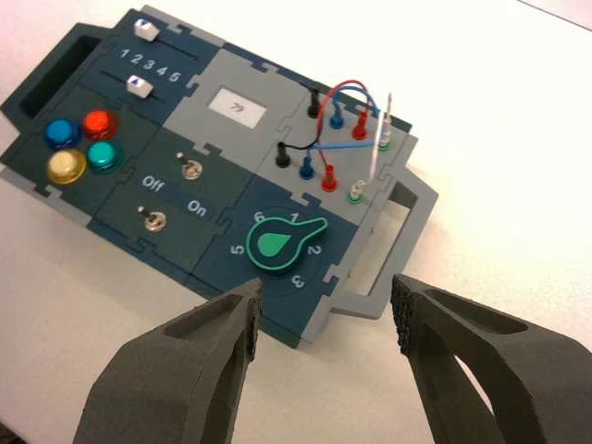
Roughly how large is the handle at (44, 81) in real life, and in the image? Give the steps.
True size ≈ 12.5 cm
Endpoints: (10, 121), (93, 26)
Size in the image = √((93 − 10)² + (121 − 26)²) = 126 px
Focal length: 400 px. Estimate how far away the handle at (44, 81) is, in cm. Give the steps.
Distance = focal length × true size ÷ size in the image = 400 × 12.5 ÷ 126 = 39.7 cm
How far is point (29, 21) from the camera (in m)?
0.511
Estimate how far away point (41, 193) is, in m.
0.340
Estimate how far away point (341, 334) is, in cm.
38.4
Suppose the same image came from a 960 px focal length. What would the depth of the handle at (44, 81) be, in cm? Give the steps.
Distance = focal length × true size ÷ size in the image = 960 × 12.5 ÷ 126 = 95.2 cm
